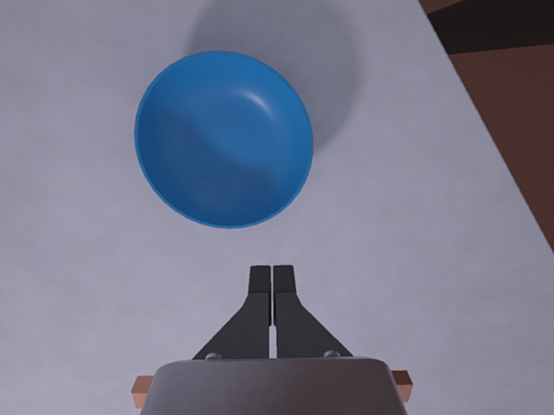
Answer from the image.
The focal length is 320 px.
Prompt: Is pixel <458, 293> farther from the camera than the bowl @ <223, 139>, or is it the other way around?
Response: pixel <458, 293>

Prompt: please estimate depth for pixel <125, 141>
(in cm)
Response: about 31.6 centimeters

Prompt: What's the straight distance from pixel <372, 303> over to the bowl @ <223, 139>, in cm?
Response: about 26.8 centimeters

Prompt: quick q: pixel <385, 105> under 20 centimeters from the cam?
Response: no

